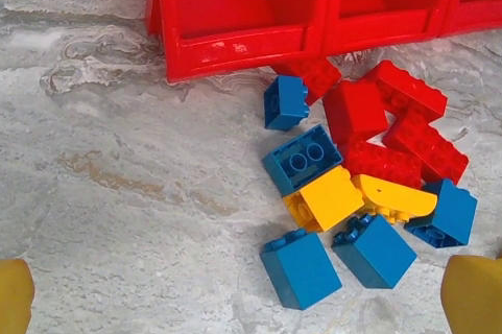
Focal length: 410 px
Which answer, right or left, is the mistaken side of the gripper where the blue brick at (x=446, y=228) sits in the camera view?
Left
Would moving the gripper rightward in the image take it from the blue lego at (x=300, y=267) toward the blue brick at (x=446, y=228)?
Yes
